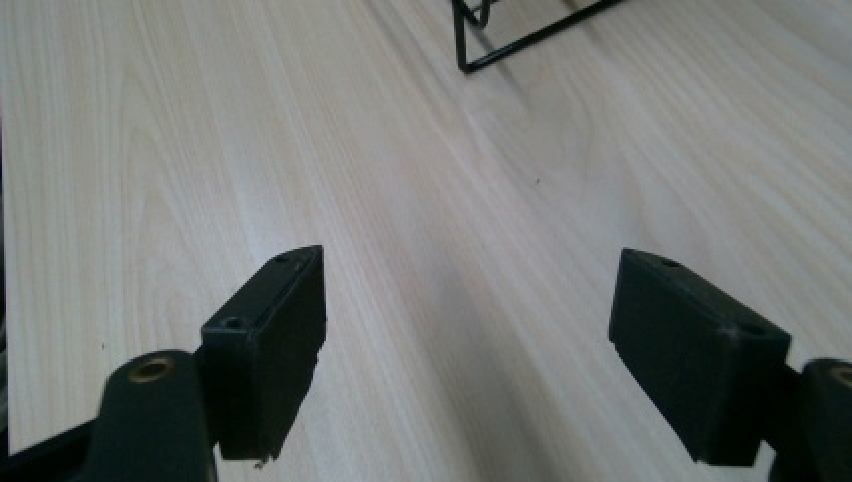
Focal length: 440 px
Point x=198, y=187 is 0.0 cm above the tabletop.
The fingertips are 5.0 cm off the tabletop.
